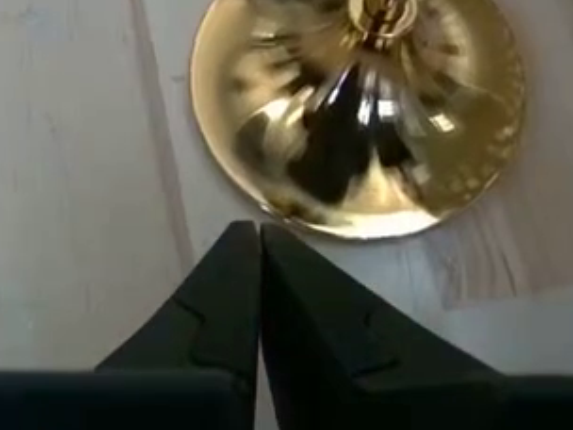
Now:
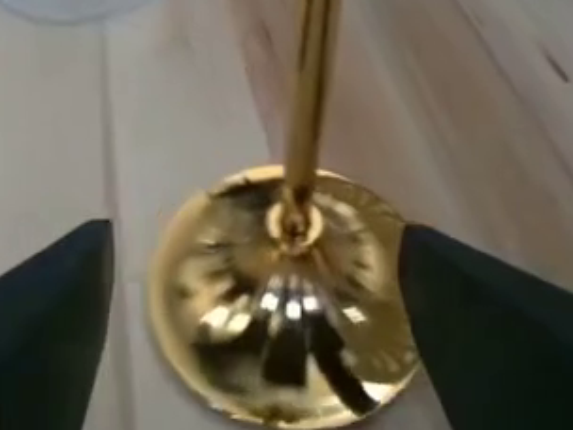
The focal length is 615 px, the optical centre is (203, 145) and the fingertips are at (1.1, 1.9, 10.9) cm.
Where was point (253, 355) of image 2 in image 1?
[314, 154]
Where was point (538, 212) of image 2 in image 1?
out of view
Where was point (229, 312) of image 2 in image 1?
[290, 105]
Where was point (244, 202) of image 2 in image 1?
out of view
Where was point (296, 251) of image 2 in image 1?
[379, 42]
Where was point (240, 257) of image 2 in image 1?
[308, 47]
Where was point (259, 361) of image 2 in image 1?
[319, 161]
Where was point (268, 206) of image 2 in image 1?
out of view
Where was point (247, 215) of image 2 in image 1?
[319, 0]
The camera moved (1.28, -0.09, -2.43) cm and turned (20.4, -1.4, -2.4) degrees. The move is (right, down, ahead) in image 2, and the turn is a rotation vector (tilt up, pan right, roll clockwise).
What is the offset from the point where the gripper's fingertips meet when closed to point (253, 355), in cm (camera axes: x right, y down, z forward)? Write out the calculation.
Same point in image 1: (314, 154)
Lens distortion: small
Corrected for the turn = (314, 154) rotated by (-20.4, 1.4, 2.4) degrees = (333, 390)
Parallax in x = 333 - 253 = 80 px
Pixels from centre = 333 - 203 = 130 px
Depth = (focal length · move right - pixels from centre · move ahead) / parallax = (615 · 1.28 - 130 · (-2.43)) / 80 = (787.2 - (-315.9)) / 80 = 1103.1 / 80 = 13.8 cm
Right of the camera = (x - centre x) · depth / focal length = (253 - 203) · 13.8 / 615 = 1.1 cm
Down from the camera = (y - centre y) · depth / focal length = (355 - 145) · 13.8 / 615 = 4.7 cm
Offset = (right, down, depth) - fingertips = (1.1, 4.7, 13.8) - (1.1, 1.9, 10.9) = (0.0, 2.8, 2.9) cm
If I closed now, would that point be between the fingertips? no
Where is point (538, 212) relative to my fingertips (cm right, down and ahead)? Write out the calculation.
Same point in image 1: out of view, so can't triangulate
Depth ≈ 15.7 cm
Right of the camera = (x - centre x) · depth / focal length = (538 - 203) · 15.7 / 615 = 8.6 cm
Down from the camera = (y - centre y) · depth / focal length = (212 - 145) · 15.7 / 615 = 1.7 cm
Offset = (right, down, depth) - fingertips = (8.6, 1.7, 15.7) - (1.1, 1.9, 10.9) = (7.5, -0.2, 4.8) cm
If I closed now, would that point be between the fingertips? no
